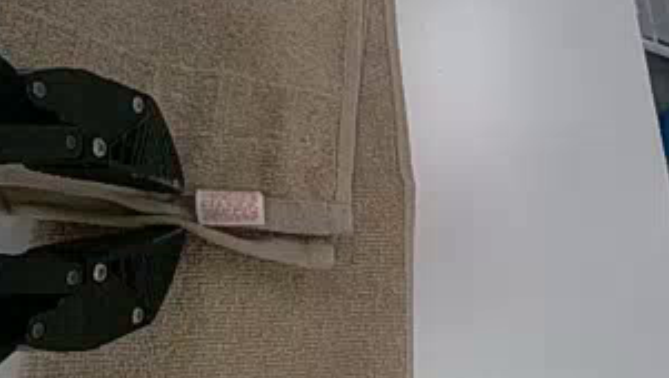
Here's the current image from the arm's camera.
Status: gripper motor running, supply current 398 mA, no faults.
- Does pixel column 547, row 18 or pixel column 134, row 56 sit farther from the camera?
- Pixel column 547, row 18.
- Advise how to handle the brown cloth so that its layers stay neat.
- pinch the edge and move slowly
- For pixel column 412, row 174 and pixel column 181, row 125, how much farther from the camera is the first? Measure in cm.
- 4.4 cm.
- Looking at this photo, is pixel column 472, row 52 or the label at column 232, row 207 farther from where the picture was taken?
- Pixel column 472, row 52.
- distance from camera to pixel column 241, row 272? Measure in cm.
- 21.3 cm.
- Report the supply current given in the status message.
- The supply current is 398 mA.
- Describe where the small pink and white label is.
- The label is on the edge of the brown towel, next to the tips of the black gripper.
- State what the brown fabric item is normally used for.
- drying or wiping things
